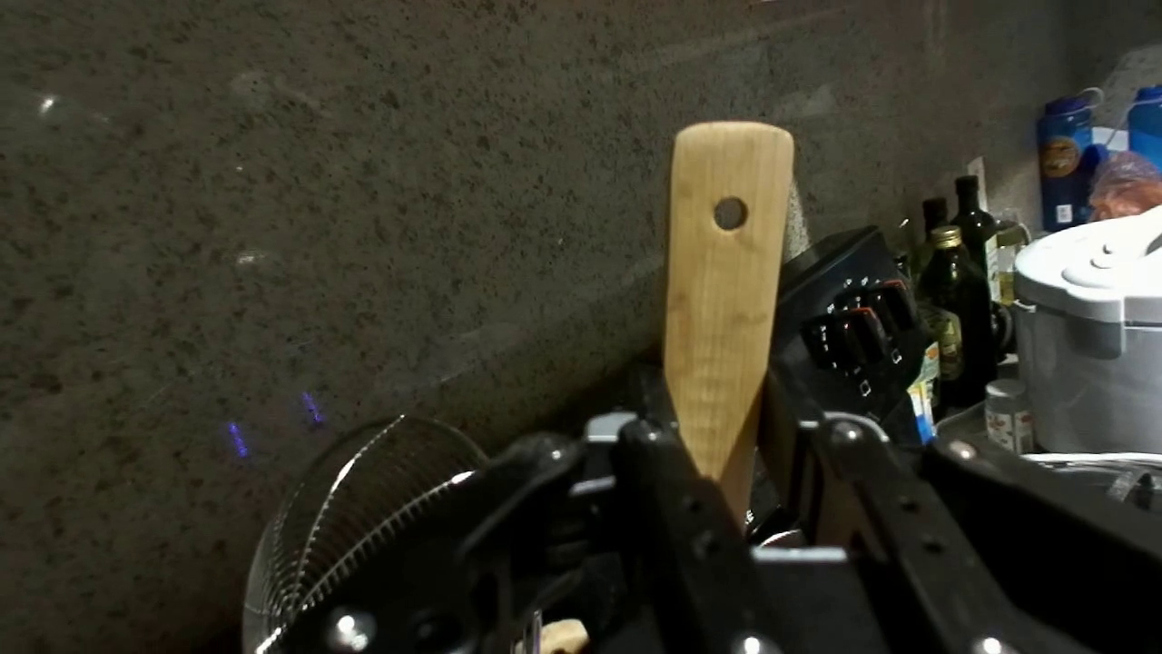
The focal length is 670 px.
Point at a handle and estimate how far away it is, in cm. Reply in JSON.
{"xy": [732, 155], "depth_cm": 14.0}
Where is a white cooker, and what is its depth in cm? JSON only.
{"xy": [1087, 310], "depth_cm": 63.5}
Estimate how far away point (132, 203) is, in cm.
33.7
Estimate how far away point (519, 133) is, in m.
0.496
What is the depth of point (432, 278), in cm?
45.3
